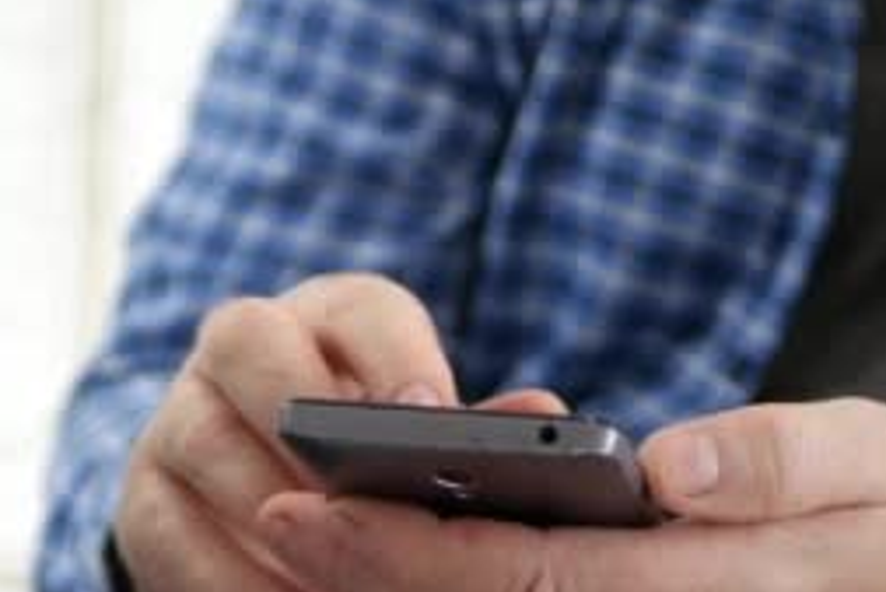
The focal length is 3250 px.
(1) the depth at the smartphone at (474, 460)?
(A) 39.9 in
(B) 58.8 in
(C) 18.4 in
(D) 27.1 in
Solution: (D) 27.1 in
